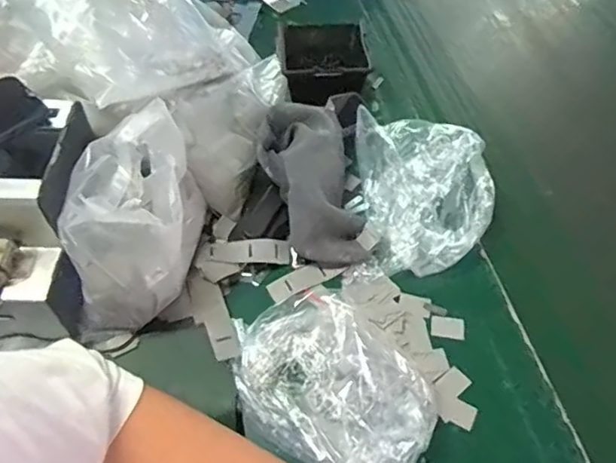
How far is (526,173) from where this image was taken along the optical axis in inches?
32.64

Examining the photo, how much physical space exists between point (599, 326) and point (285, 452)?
3.454 ft

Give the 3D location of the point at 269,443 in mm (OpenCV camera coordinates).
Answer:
(-34, 185, 479)

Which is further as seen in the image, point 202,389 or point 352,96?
point 352,96

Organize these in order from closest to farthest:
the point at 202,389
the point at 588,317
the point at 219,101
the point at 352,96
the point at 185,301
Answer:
the point at 202,389
the point at 185,301
the point at 219,101
the point at 352,96
the point at 588,317

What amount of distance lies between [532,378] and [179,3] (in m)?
0.540

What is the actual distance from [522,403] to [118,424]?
0.360 m

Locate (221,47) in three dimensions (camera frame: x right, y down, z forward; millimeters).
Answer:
(-102, -218, 651)

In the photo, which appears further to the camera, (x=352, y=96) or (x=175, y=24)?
(x=352, y=96)

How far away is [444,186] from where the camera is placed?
1.943ft

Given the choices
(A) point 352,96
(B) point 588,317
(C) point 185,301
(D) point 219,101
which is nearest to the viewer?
(C) point 185,301

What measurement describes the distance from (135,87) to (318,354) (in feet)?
1.035

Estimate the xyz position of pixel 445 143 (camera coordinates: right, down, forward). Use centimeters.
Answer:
(15.9, -10.1, 63.6)

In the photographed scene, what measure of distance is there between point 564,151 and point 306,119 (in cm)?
83.7

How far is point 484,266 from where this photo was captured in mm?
600

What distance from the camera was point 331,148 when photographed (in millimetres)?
596

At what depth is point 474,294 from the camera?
579 millimetres

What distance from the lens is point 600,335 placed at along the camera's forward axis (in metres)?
1.261

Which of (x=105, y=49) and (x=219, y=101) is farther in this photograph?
(x=219, y=101)

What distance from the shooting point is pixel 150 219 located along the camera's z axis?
0.470m

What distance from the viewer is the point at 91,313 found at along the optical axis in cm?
53.1

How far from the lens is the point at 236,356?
52.3 cm

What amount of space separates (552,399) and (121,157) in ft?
1.500
